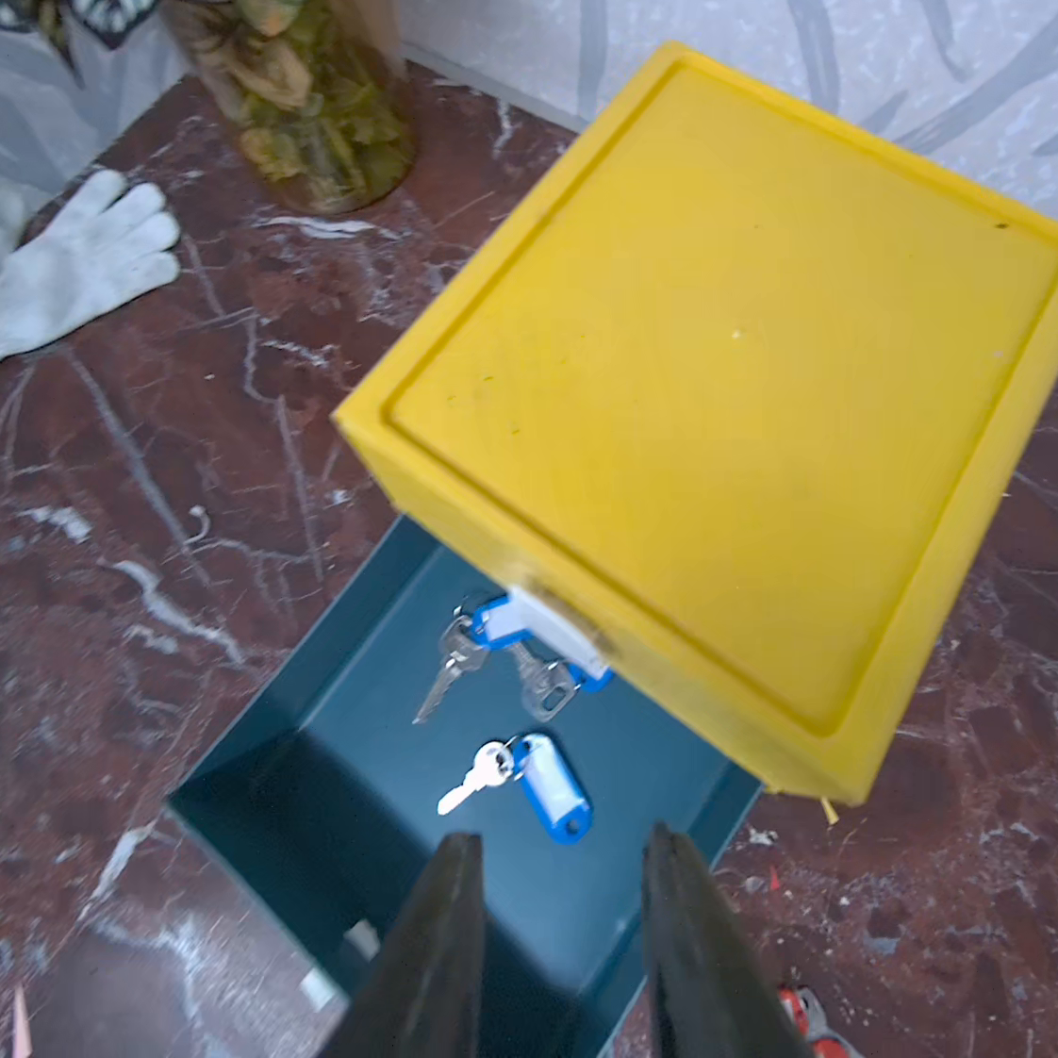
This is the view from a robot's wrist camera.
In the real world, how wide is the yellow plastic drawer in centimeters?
18.5 cm
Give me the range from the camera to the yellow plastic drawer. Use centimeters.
20.6 cm
